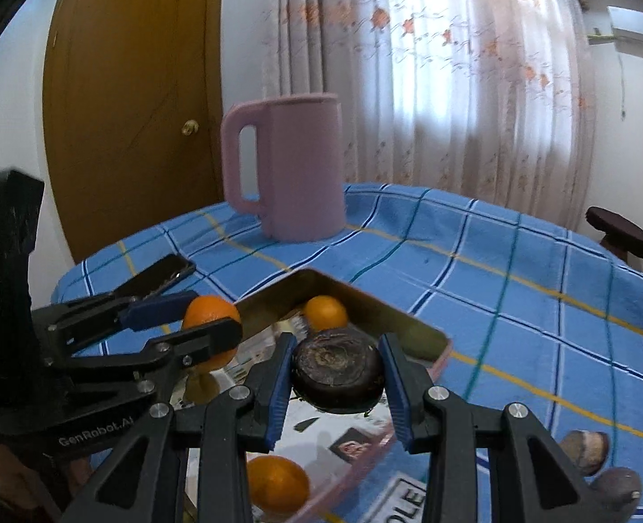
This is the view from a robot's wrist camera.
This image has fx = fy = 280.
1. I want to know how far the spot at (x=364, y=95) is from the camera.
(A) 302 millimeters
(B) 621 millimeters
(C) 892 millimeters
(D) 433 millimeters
C
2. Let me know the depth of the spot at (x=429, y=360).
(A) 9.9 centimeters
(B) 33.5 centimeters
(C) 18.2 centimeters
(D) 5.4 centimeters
C
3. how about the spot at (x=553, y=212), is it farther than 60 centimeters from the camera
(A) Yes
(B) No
A
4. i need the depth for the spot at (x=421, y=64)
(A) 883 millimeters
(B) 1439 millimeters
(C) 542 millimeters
A
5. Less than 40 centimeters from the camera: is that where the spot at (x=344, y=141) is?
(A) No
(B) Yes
A
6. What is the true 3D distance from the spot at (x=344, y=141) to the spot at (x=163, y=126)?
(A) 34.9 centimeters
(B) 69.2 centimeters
B
